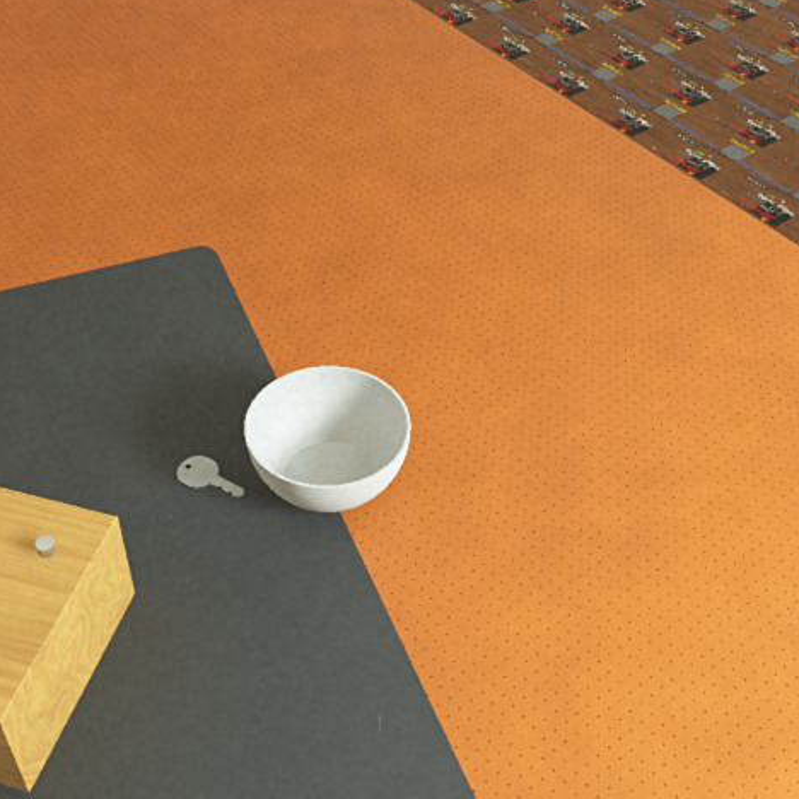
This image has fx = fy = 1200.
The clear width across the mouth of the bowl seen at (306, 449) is 0.103 meters.
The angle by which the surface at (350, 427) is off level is 53°.
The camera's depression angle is 46°.
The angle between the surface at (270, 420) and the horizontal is 69°.
